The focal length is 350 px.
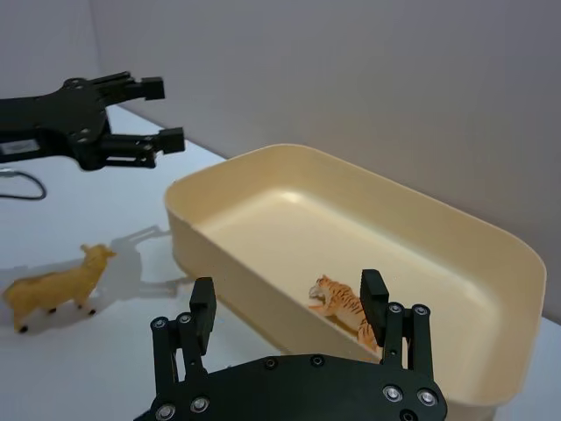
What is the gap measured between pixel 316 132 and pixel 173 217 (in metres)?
0.251

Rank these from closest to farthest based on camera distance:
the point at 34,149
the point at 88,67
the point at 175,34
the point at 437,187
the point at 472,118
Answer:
the point at 34,149
the point at 472,118
the point at 437,187
the point at 175,34
the point at 88,67

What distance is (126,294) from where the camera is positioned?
1.152ft

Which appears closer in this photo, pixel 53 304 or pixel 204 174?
pixel 53 304

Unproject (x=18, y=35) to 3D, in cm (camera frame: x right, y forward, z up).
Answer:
(-47.7, 62.0, 31.8)

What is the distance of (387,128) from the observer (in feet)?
1.418

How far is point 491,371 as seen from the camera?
0.302 meters

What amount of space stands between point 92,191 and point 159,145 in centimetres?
29.2

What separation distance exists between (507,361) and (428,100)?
27.4cm

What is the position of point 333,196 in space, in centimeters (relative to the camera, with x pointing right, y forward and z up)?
(7.5, 50.1, 2.1)

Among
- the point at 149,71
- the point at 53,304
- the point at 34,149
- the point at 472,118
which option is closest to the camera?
the point at 34,149

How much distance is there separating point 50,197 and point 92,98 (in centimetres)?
26.9

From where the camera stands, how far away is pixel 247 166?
1.569ft

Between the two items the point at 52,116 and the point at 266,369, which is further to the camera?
the point at 52,116

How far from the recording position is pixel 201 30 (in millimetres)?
547

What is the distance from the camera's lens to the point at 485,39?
1.110 feet

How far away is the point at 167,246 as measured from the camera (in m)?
0.418

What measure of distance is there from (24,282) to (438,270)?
43.3cm

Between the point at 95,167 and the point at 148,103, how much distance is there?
50.7 centimetres

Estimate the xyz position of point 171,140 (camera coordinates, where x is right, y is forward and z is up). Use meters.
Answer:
(-0.085, 0.266, 0.054)

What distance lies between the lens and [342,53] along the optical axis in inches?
16.87

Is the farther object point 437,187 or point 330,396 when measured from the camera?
point 437,187

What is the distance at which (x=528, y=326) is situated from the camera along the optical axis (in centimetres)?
28.5
